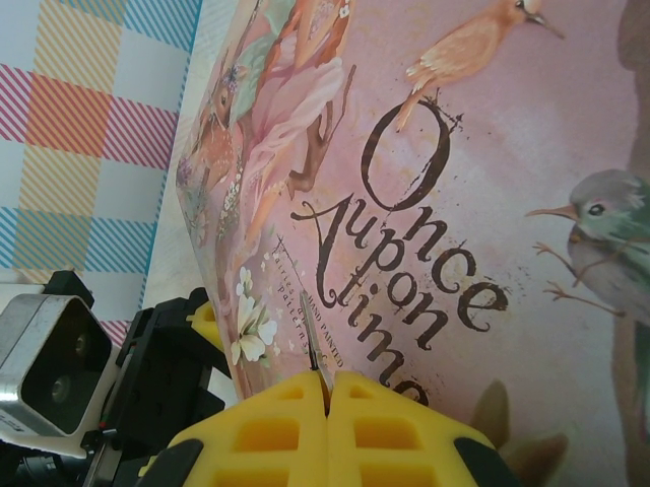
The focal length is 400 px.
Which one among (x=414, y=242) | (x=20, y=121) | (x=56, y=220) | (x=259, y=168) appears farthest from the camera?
(x=56, y=220)

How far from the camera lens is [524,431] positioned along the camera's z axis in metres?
0.067

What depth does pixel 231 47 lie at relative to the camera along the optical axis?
0.180 metres

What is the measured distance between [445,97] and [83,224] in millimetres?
616

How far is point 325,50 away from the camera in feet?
0.402

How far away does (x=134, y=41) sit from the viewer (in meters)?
0.532

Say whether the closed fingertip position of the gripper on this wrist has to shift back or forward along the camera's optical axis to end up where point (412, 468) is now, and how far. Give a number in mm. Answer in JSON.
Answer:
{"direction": "back", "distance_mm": 34}

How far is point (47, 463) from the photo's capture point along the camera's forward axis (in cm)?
19.9

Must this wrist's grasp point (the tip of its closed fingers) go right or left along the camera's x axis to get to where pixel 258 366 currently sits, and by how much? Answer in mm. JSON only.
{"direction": "left", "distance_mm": 23}

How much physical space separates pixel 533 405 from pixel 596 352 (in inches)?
0.54

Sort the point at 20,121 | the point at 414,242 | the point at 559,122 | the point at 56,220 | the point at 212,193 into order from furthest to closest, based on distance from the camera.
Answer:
the point at 56,220 → the point at 20,121 → the point at 212,193 → the point at 414,242 → the point at 559,122

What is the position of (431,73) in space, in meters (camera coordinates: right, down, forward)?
(0.025, -0.039, 0.091)

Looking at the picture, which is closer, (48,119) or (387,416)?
(387,416)

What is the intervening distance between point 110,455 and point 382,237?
160 mm

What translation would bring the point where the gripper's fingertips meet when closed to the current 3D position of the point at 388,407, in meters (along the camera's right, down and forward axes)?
(0.011, -0.005, -0.019)

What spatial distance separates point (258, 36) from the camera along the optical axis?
0.525 feet

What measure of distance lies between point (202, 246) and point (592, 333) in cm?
16.4

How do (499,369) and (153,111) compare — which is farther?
(153,111)

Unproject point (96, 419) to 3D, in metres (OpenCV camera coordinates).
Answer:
(-0.102, 0.080, 0.181)

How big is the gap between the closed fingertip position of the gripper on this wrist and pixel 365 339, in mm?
16

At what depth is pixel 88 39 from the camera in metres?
0.504

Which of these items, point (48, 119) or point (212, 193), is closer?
point (212, 193)

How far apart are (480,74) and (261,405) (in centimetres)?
7.9

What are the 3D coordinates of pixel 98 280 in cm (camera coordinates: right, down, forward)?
(-34.7, 5.6, 61.9)

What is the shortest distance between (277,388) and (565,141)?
0.071 m

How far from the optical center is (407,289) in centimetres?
8.9

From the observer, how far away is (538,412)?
0.216 feet
